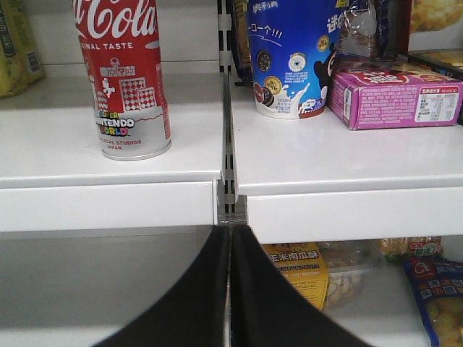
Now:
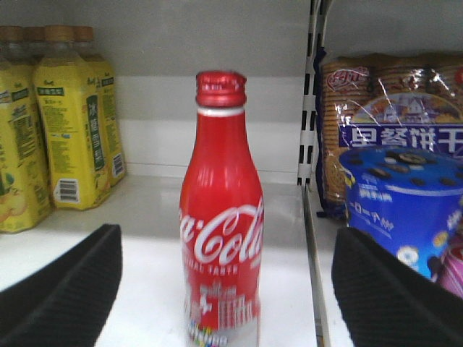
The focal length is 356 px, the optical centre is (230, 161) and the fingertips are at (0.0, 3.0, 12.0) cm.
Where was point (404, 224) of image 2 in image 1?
[290, 29]
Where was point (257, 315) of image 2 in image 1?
[162, 106]
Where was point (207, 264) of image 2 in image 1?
[102, 42]
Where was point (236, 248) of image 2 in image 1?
[127, 19]
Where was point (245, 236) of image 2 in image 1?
[134, 8]
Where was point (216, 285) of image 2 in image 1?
[115, 64]
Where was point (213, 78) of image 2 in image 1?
out of view
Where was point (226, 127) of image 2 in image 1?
out of view
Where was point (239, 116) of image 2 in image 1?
out of view
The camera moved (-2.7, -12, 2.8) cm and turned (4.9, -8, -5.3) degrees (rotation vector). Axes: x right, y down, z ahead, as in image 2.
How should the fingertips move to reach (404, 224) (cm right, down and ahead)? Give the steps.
Same point in image 1: (290, 29)
Lens distortion: small
Without the rotation = (290, 29) rotated by (-4.9, 8, 5.3) degrees = (351, 67)
Disparity in y = 67 - 224 = -157 px
Pixels from centre = 67 - 161 = -94 px
Depth = (focal length * move down - pixels from centre * move ahead) / disparity = (356 * (-12) - (-94) * 2.8) / (-157) = (-4272 - (-263.2)) / (-157) = -4008.8 / (-157) = 25.5 cm
Right of the camera ≈ 12.3 cm
Down from the camera ≈ 4.5 cm
From the fingertips = (right, down, depth) - fingertips = (12.3, 4.5, 25.5) - (0.0, 3.0, 12.0) = (12.3, 1.5, 13.5) cm
If I closed now, would that point be between the fingertips? no
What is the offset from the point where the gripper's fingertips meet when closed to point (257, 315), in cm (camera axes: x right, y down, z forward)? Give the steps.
Same point in image 1: (162, 106)
Lens distortion: small
Without the rotation = (162, 106) rotated by (-4.9, 8, 5.3) degrees = (217, 134)
Disparity in y = 134 - 315 = -181 px
Pixels from centre = 134 - 161 = -27 px
Depth = (focal length * move down - pixels from centre * move ahead) / disparity = (356 * (-12) - (-27) * 2.8) / (-181) = (-4272 - (-75.6)) / (-181) = -4196.4 / (-181) = 23.2 cm
Right of the camera = (x - centre x) * depth / focal length = (257 - 230) * 23.2 / 356 = 1.8 cm
Down from the camera = (y - centre y) * depth / focal length = (315 - 161) * 23.2 / 356 = 10.0 cm
From the fingertips = (right, down, depth) - fingertips = (1.8, 10.0, 23.2) - (0.0, 3.0, 12.0) = (1.8, 7.0, 11.2) cm
If I closed now, would that point be between the fingertips? no
